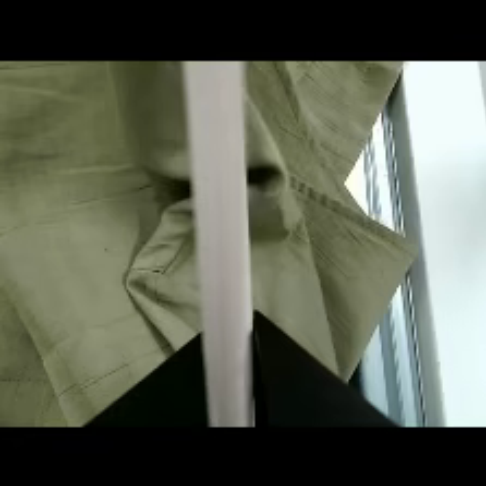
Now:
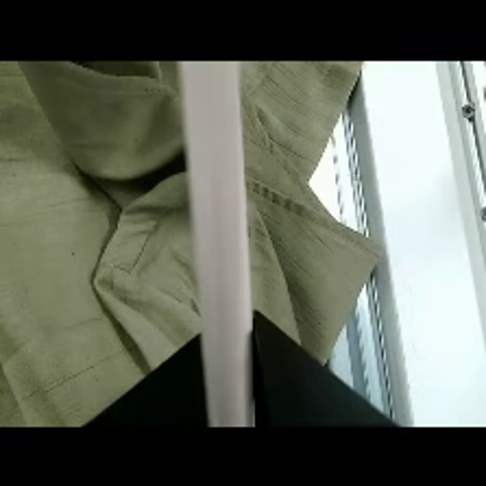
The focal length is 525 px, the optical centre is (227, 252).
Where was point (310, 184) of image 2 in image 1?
[346, 183]
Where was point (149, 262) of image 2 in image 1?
[183, 261]
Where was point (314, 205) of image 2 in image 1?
[350, 203]
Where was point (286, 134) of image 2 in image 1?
[323, 132]
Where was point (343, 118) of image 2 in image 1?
[382, 118]
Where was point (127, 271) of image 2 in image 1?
[160, 272]
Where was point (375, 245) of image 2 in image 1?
[411, 244]
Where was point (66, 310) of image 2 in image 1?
[102, 308]
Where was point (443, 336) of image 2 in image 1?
[480, 341]
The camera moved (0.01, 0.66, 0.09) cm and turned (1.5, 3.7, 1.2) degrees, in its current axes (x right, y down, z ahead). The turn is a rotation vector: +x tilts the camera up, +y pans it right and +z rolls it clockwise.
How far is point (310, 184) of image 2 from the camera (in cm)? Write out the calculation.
Match in image 1: (346, 183)
Lens distortion: small
Without the rotation = (346, 183) rotated by (-1.5, -3.7, -1.2) degrees = (309, 196)
Disparity in y = 196 - 184 = 12 px
Pixels from centre = 196 - 252 = -56 px
Depth = (focal length * move down - pixels from centre * move ahead) / disparity = (525 * 0.66 - (-56) * 0.09) / 12 = (346.5 - (-5.04)) / 12 = 351.54 / 12 = 29.3 cm
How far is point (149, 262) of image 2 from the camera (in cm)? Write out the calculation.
Match in image 1: (183, 261)
Lens distortion: small
Without the rotation = (183, 261) rotated by (-1.5, -3.7, -1.2) degrees = (149, 276)
Disparity in y = 276 - 262 = 14 px
Pixels from centre = 276 - 252 = 24 px
Depth = (focal length * move down - pixels from centre * move ahead) / disparity = (525 * 0.66 - 24 * 0.09) / 14 = (346.5 - 2.16) / 14 = 344.34 / 14 = 24.6 cm
